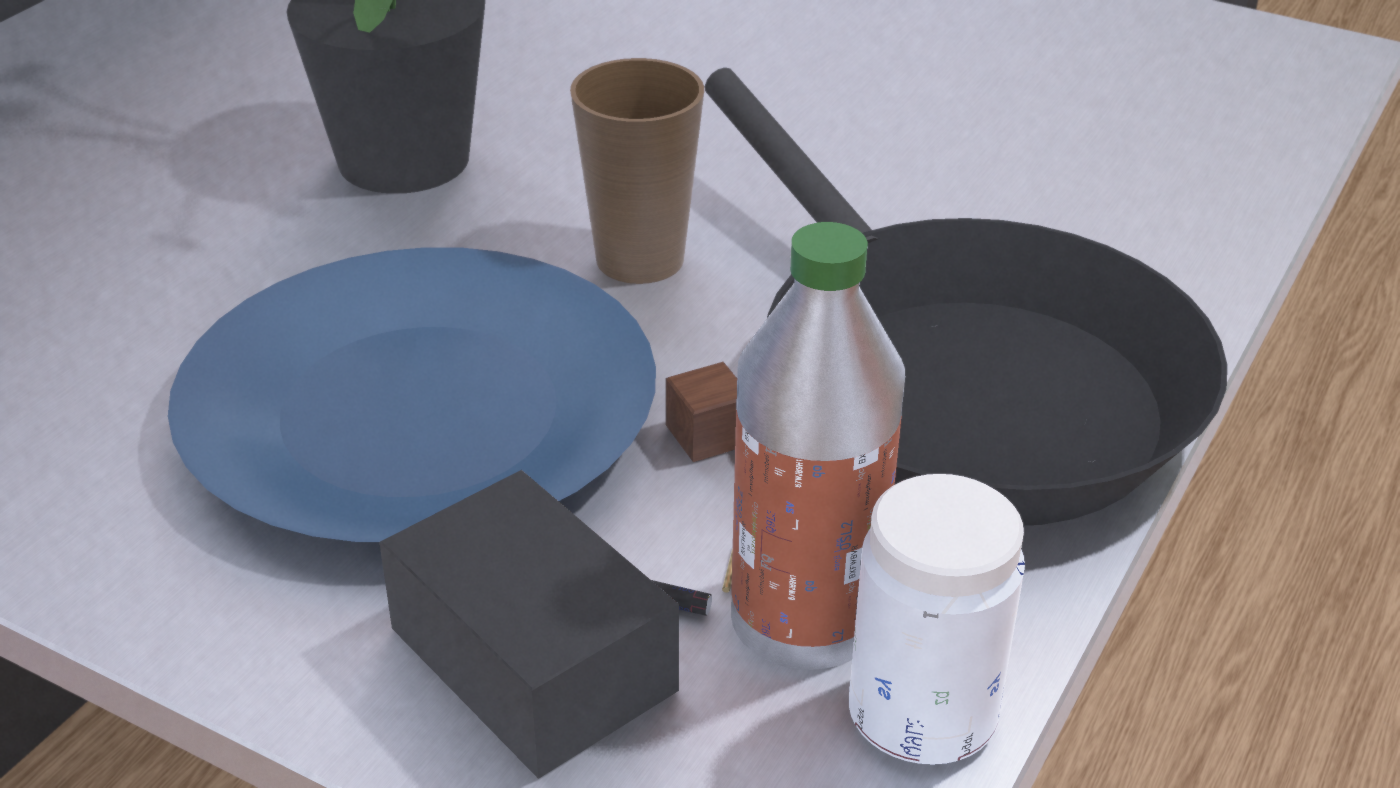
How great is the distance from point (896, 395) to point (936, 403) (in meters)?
0.23

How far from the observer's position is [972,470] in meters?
0.88

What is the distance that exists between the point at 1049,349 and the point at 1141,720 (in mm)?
761

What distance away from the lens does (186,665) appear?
0.78 meters

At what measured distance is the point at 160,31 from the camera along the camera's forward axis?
127.9 cm

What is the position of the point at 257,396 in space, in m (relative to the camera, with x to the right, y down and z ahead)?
(-0.237, 0.001, 0.919)

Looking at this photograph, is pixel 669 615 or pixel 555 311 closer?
pixel 669 615

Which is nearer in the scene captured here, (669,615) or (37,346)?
(669,615)

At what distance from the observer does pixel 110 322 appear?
985 millimetres

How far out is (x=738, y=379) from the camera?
71.4 centimetres

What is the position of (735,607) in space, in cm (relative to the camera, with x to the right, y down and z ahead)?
(1.6, 9.8, 78.7)

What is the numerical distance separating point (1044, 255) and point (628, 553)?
320mm

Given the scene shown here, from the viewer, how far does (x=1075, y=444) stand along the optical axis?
899 millimetres

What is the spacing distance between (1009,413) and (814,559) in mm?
226

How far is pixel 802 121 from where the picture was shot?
3.865ft

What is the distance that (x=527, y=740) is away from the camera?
2.354 feet
